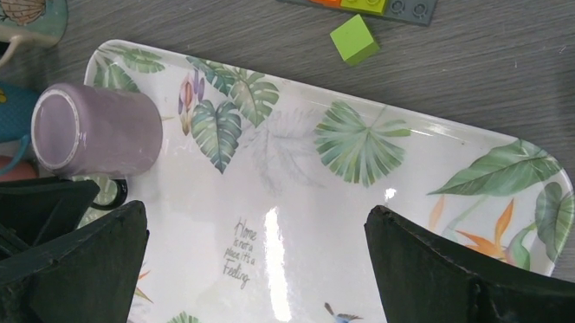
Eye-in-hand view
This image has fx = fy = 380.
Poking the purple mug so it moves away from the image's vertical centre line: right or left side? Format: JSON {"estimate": "right"}
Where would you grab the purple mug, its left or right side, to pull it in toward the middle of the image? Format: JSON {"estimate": "right"}
